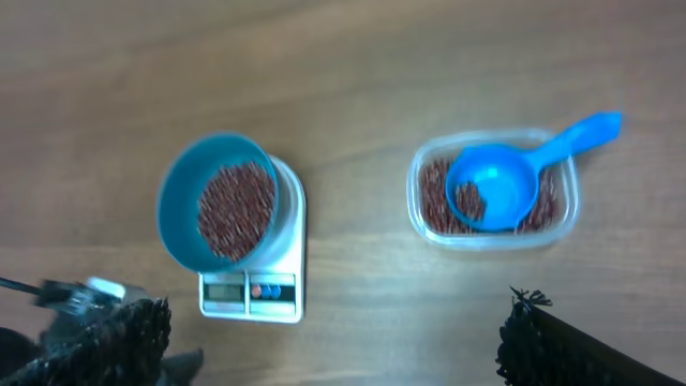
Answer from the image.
**Question:** Work out whether point [61, 40] or point [508, 159] is the more distant one.
**Answer:** Point [61, 40]

**Question:** Which is farther out, point [269, 240] or point [17, 47]?
**Answer:** Point [17, 47]

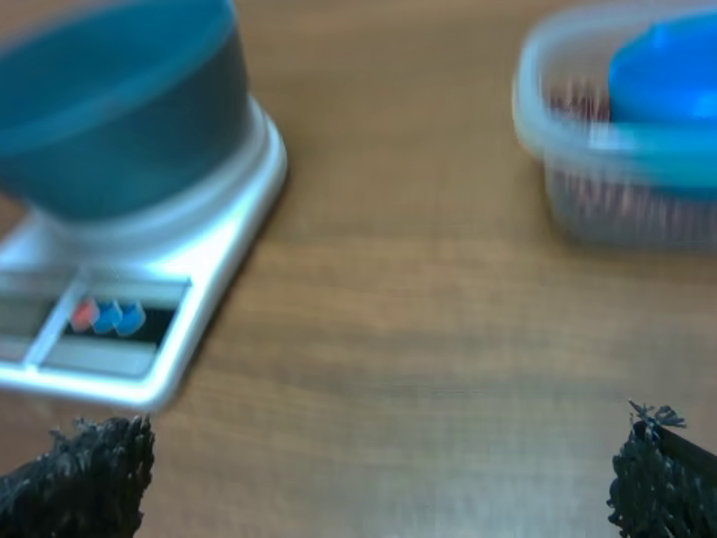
**Question:** Work out whether point [537, 453] or point [51, 326] is the more distant one.
**Answer:** Point [51, 326]

**Question:** Which is farther out, point [12, 459] or point [111, 263]?
**Answer:** Point [111, 263]

